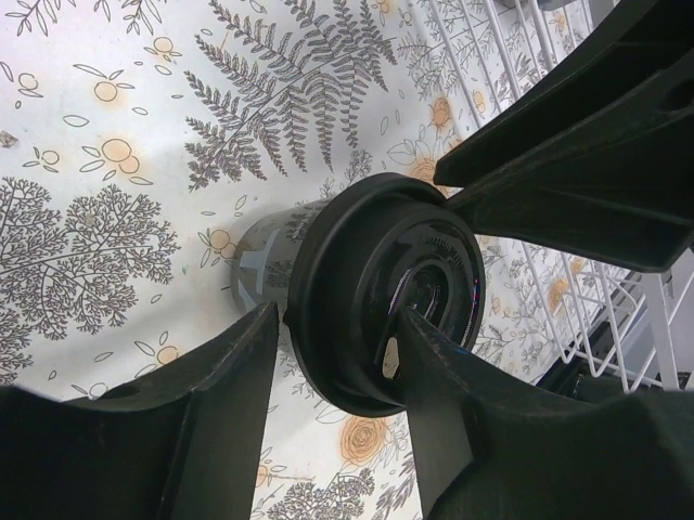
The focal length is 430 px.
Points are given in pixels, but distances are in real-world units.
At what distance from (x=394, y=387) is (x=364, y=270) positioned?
0.04 m

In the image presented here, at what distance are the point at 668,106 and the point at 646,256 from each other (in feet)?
0.18

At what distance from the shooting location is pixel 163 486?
0.06 meters

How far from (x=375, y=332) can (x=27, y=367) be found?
0.14 m

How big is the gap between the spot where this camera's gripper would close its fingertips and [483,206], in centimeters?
6.6

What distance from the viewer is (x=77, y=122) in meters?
0.17

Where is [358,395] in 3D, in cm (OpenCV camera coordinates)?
(0.7, 4.4, 14.3)

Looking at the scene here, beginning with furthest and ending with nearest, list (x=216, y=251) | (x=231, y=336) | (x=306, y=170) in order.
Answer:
(x=306, y=170), (x=216, y=251), (x=231, y=336)

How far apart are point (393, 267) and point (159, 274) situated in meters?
0.12

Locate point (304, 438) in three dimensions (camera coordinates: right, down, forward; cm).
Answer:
(-2.1, 10.5, 25.6)

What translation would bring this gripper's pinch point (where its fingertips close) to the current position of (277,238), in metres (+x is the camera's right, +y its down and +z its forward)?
(-0.024, -0.028, 0.025)

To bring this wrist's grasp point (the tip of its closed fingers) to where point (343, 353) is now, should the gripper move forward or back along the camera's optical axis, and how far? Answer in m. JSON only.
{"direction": "back", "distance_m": 0.019}

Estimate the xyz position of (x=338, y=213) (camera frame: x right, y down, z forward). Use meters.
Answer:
(0.000, -0.016, 0.135)

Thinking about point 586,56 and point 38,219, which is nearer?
point 586,56

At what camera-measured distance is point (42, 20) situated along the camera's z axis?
162mm

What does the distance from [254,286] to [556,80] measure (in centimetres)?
14.3

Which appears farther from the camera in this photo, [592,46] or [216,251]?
[216,251]

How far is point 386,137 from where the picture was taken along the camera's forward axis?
0.888ft

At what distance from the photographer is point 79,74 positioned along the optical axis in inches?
6.71

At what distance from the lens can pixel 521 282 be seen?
1.253ft

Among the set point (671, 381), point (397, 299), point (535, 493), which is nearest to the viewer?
point (535, 493)

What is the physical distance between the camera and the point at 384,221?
13.4 centimetres

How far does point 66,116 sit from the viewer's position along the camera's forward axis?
169 mm

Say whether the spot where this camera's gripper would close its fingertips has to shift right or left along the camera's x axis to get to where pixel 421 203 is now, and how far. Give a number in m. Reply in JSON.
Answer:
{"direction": "right", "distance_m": 0.029}

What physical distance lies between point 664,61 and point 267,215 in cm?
17.5

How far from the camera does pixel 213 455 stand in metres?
0.08

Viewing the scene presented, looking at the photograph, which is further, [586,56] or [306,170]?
[306,170]
